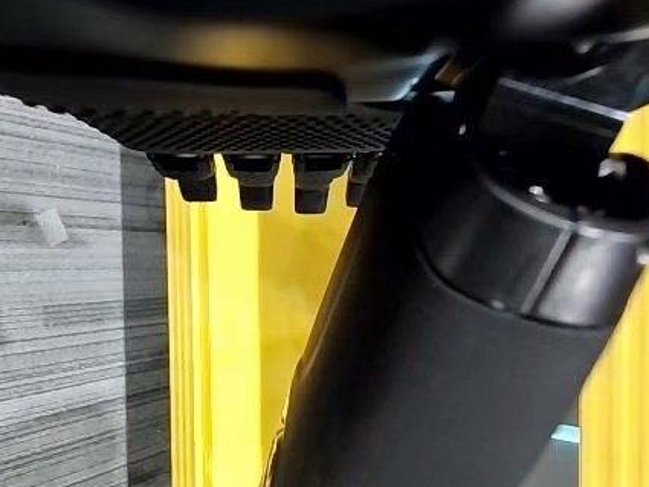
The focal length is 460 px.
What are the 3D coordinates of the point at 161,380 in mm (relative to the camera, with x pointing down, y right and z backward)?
(202, -239, -661)

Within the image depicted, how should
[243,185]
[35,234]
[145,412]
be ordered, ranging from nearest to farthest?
[243,185], [35,234], [145,412]

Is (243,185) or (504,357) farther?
(243,185)

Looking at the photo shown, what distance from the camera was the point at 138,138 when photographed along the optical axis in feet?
0.307

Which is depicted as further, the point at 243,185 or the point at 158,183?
the point at 158,183

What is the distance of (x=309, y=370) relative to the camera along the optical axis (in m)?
0.098

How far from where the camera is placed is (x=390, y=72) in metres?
0.063

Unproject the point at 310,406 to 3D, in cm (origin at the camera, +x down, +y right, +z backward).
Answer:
(3.4, -0.3, -9.7)

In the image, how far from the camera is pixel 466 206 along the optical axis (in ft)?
0.221

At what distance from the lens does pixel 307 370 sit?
0.324ft

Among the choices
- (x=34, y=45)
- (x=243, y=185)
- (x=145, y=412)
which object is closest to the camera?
(x=34, y=45)

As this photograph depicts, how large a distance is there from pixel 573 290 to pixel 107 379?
0.646 metres

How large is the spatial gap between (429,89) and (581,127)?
0.021m

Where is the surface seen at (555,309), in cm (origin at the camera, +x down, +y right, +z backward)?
(1.0, 3.3, -7.0)

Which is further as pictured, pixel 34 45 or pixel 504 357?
pixel 504 357

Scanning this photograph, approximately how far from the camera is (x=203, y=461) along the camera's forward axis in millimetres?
483

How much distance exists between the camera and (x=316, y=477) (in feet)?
0.317

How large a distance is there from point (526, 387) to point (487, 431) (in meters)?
0.012

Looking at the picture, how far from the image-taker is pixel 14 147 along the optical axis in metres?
0.505

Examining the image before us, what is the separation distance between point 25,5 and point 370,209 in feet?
0.181

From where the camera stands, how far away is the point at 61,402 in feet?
1.820

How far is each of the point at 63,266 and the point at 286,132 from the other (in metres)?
0.559
